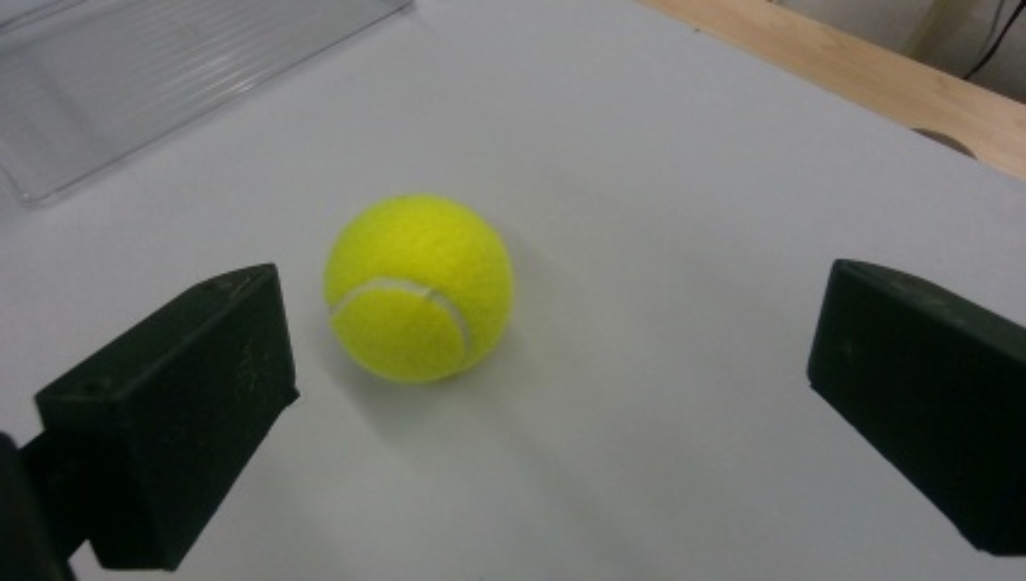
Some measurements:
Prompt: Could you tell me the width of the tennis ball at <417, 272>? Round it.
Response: approximately 6cm

